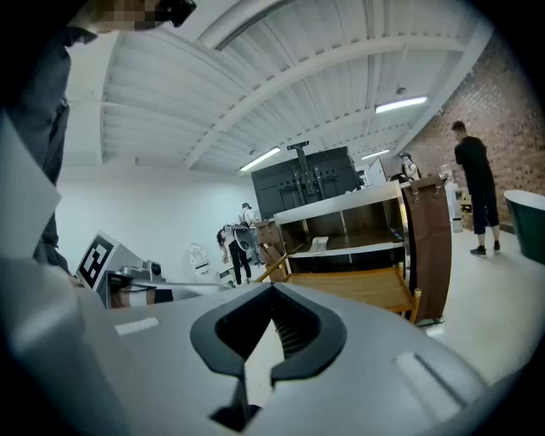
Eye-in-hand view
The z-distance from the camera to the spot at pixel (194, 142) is 202 cm.
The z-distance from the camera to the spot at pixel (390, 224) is 78 cm.
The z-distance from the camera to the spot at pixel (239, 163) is 344 cm.
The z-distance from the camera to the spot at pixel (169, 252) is 185 cm.
